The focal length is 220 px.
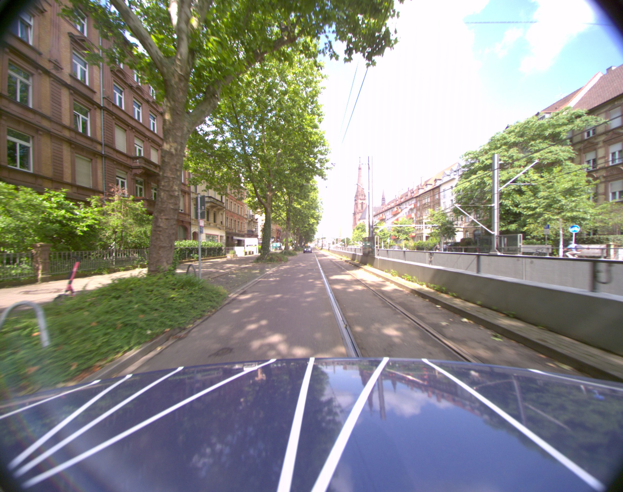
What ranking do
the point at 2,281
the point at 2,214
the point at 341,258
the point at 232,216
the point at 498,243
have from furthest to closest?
the point at 232,216, the point at 341,258, the point at 498,243, the point at 2,214, the point at 2,281

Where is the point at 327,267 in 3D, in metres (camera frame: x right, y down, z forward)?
(1.07, 1.39, 15.69)

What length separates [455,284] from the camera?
5.43 meters

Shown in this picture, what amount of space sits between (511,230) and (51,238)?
3879cm

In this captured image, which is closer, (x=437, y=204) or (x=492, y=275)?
(x=492, y=275)

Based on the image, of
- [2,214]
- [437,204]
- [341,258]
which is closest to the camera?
[2,214]

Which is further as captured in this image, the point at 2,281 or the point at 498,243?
the point at 498,243

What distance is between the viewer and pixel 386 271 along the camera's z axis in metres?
10.5

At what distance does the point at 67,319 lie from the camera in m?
3.65

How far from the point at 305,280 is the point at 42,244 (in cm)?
1081

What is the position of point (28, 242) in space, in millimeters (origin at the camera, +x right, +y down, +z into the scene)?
(-10365, -196, 7994)

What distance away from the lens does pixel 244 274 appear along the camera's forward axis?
12354 mm

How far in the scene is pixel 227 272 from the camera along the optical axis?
1303 centimetres

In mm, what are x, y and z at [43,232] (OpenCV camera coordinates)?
(-11300, -669, 9169)

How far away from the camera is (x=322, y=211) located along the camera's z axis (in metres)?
64.5

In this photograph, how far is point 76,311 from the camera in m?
4.07

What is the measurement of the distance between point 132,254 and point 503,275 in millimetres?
21687

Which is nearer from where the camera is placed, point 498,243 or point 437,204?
point 498,243

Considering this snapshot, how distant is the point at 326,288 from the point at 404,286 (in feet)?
9.25

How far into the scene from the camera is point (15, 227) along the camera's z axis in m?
7.33

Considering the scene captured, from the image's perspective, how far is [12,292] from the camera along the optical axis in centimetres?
712

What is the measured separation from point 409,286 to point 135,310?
7655 millimetres

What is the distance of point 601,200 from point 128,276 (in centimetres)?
4191
